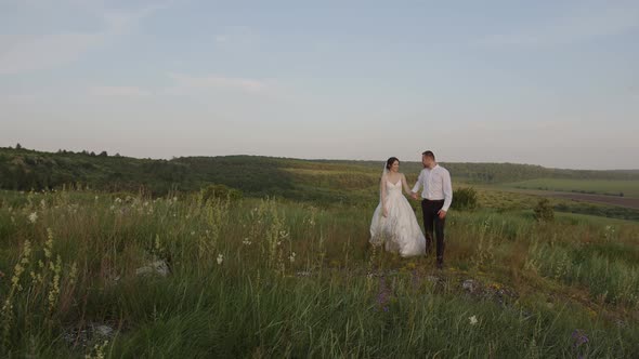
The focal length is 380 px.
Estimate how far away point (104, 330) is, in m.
2.426
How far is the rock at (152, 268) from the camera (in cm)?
364.8
